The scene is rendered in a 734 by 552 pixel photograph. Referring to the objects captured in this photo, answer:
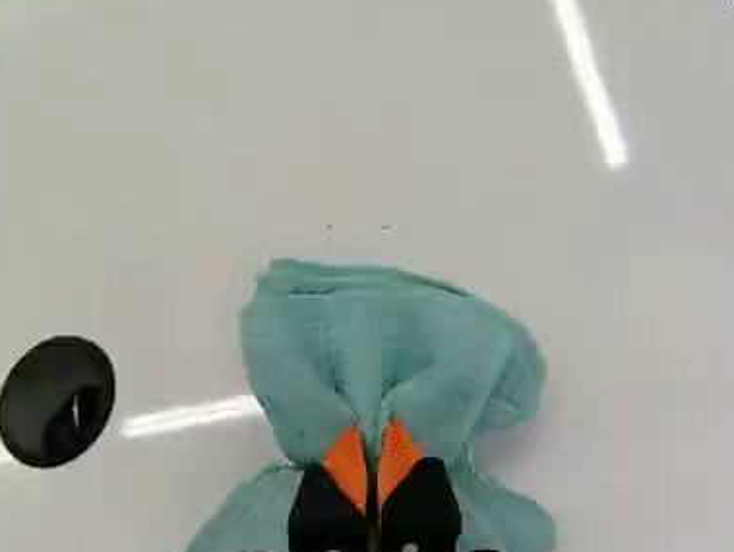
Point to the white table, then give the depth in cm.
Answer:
[217,136], 34.9 cm

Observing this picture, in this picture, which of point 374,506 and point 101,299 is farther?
point 101,299

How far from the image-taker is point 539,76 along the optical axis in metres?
0.325

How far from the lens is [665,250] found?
257mm

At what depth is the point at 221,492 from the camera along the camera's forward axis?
236mm

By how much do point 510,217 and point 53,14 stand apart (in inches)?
16.45

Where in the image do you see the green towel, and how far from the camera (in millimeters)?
(390, 337), 198 millimeters

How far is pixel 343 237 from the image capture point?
0.982ft

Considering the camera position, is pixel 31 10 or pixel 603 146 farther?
pixel 31 10

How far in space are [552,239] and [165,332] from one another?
24.0 cm

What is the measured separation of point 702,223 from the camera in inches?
10.25

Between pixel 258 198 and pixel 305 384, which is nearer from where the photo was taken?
pixel 305 384

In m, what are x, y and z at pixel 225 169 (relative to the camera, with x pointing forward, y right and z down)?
(0.336, -0.096, -0.070)

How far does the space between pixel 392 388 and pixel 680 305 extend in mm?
165

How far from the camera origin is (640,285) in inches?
9.85

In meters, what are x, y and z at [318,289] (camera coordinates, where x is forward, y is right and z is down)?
(0.218, -0.022, 0.007)

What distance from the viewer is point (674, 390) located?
0.732 feet

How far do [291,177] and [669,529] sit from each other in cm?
29.4

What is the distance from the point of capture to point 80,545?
0.235 meters
